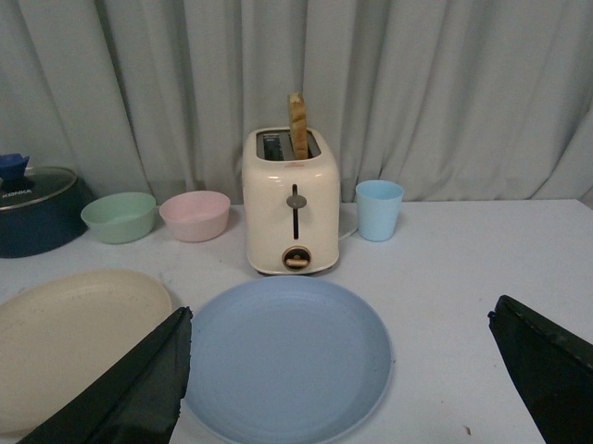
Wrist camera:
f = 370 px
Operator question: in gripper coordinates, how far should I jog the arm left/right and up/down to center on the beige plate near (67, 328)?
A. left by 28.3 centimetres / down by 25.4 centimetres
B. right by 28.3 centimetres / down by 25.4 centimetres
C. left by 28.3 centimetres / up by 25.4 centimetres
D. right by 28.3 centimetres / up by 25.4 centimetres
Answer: A
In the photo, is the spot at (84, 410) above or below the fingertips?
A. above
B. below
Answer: B
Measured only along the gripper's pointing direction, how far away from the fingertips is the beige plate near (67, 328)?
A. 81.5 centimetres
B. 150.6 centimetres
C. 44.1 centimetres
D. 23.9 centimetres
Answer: D
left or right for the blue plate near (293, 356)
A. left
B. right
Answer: A
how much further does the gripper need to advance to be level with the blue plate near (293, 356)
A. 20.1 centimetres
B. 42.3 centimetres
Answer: A
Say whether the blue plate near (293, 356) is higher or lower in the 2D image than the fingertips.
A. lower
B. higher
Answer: A
